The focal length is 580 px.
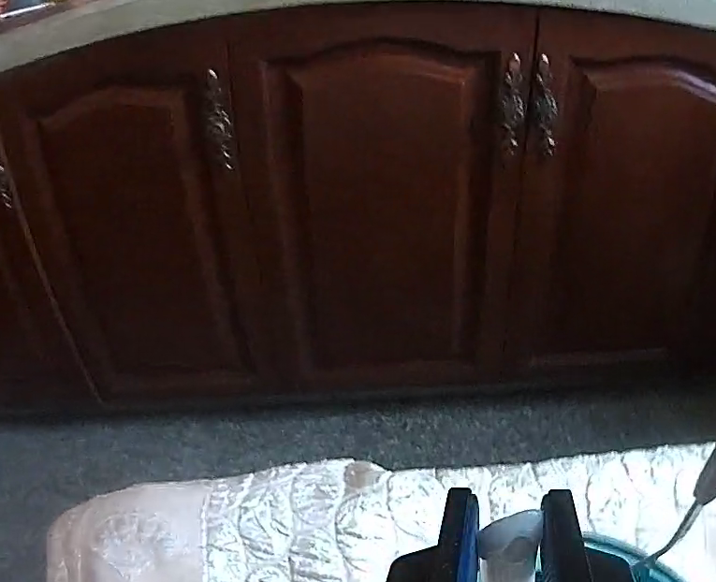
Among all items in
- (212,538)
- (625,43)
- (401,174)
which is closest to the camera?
(212,538)

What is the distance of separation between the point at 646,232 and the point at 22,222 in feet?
3.362

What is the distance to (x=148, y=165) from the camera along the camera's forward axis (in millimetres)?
811

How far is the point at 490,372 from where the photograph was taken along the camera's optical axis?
102.2 centimetres

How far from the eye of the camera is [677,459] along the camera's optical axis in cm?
29.0

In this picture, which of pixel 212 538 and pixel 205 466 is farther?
pixel 205 466

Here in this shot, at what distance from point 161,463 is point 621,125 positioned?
1.010 metres

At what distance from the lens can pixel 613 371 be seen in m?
1.010

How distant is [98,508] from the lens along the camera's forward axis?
0.320 meters

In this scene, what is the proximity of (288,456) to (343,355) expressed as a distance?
0.760 feet

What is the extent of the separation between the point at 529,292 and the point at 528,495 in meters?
0.671

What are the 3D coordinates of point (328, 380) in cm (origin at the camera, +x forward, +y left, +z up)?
(103.8, 5.4, -15.9)

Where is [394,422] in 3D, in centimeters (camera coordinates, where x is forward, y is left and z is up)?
(108.0, -6.7, -24.9)

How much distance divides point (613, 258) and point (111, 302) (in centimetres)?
84.9

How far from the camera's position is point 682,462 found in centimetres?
28.9

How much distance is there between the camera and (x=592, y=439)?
1.007m

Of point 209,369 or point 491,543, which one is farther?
point 209,369

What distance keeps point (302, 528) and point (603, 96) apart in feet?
2.253

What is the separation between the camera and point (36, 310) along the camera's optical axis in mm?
952

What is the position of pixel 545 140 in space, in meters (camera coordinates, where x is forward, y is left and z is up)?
(0.767, -0.253, 0.218)

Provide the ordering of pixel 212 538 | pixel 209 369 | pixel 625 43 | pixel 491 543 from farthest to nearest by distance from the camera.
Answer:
pixel 209 369 → pixel 625 43 → pixel 212 538 → pixel 491 543

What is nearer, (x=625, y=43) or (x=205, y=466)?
(x=625, y=43)

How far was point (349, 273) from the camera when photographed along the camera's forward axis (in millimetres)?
914
